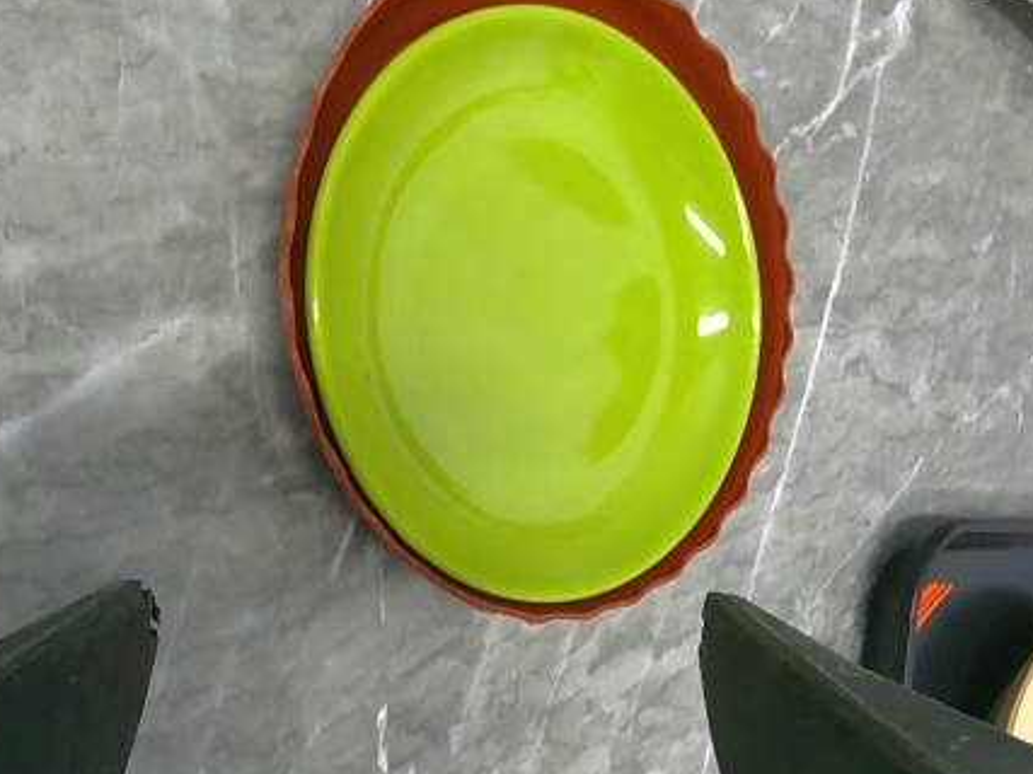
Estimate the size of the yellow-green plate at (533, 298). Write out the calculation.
True size ≈ 14.9 cm
Edges: (532, 6), (532, 601)
Size in pixels = 601 - 6 = 595 px
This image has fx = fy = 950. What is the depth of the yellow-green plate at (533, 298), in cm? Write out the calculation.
Depth = focal length × true size / size in pixels = 950 × 14.9 / 595 = 23.8 cm
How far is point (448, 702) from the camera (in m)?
0.258
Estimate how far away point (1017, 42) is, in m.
0.403
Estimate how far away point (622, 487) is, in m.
0.274
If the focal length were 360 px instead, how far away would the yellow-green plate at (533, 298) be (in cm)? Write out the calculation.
Depth = focal length × true size / size in pixels = 360 × 14.9 / 595 = 9.0 cm
